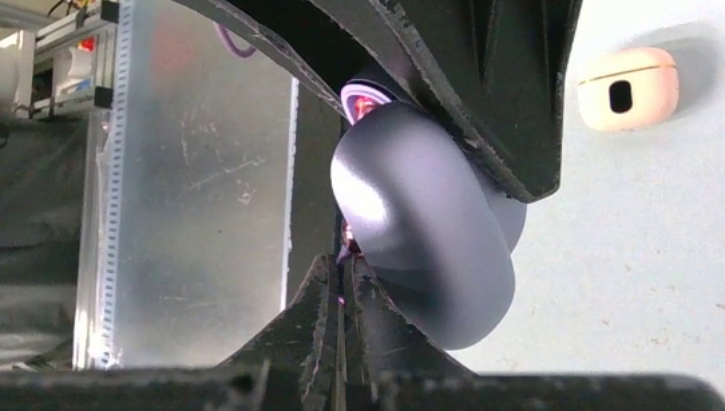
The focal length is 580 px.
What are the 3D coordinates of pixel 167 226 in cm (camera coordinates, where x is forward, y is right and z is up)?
(68.1, -23.3, -2.5)

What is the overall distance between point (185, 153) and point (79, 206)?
0.371 metres

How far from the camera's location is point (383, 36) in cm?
10.2

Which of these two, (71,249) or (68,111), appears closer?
(68,111)

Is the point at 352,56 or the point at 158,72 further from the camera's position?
the point at 158,72

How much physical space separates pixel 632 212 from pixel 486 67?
26.9 cm

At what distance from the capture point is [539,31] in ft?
0.415

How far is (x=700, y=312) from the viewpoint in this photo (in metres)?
0.319

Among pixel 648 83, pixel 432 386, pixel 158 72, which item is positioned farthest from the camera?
pixel 158 72

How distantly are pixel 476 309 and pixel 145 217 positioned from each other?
667mm

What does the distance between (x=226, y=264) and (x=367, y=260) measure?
19.77 inches

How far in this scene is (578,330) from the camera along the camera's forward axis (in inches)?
14.26

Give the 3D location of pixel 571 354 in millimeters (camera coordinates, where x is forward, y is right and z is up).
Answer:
(364, 131, -93)

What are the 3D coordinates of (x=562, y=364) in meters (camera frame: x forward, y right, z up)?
(0.368, 0.126, -0.101)

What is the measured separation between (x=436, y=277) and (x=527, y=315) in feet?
0.960

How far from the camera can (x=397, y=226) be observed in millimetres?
111

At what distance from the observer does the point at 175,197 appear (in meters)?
0.672

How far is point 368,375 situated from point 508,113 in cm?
7.0

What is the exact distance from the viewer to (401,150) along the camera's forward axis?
11.0 centimetres

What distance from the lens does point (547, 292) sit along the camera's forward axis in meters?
0.376

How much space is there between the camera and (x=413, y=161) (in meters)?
0.109

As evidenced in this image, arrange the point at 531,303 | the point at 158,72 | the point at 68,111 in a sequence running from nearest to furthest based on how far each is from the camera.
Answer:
the point at 531,303, the point at 158,72, the point at 68,111

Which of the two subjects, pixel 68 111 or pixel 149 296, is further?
pixel 68 111
